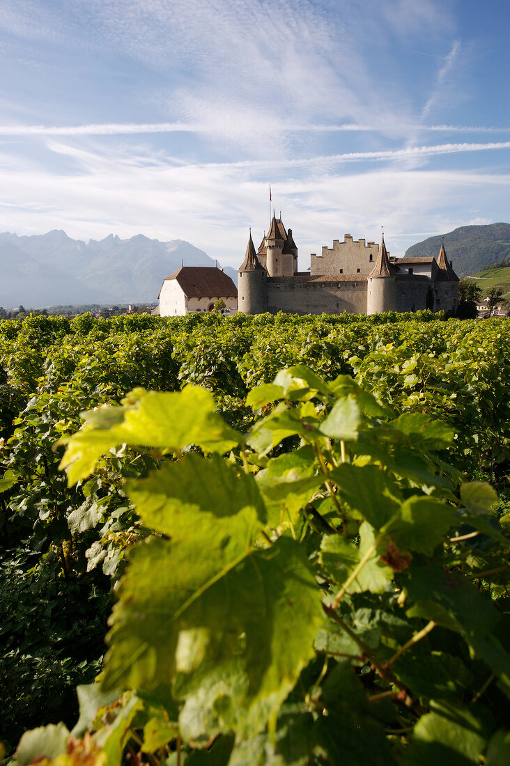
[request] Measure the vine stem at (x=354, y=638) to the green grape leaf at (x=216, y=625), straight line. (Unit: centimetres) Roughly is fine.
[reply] 9cm.
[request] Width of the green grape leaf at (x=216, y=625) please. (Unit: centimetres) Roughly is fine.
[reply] 13cm.
